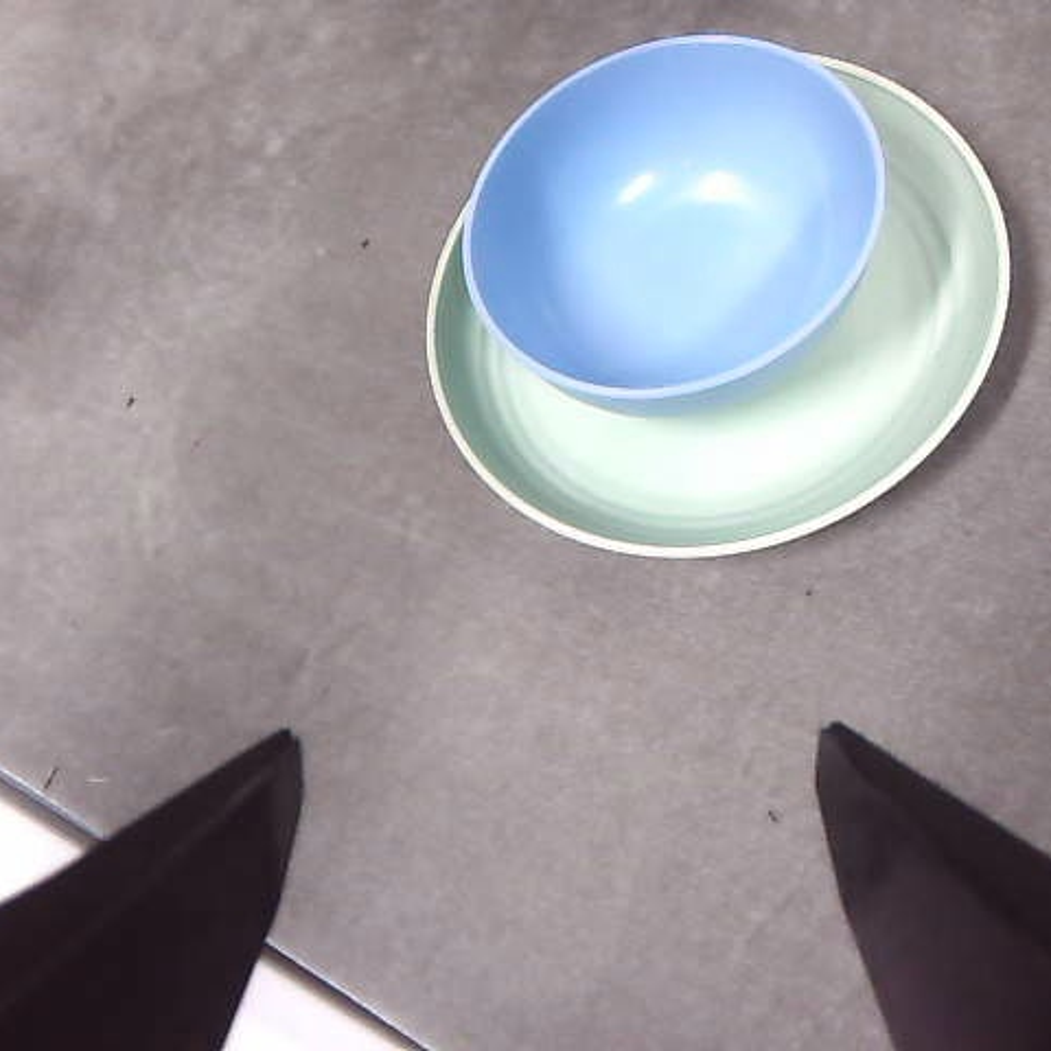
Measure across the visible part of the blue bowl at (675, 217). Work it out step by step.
Actual size ≈ 13.7 cm
Edges: (483, 314), (870, 120)
Apparent size = √((870 − 483)² + (314 − 120)²) = 433 px
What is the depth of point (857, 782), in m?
0.106
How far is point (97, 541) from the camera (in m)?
0.408
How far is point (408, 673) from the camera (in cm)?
35.2
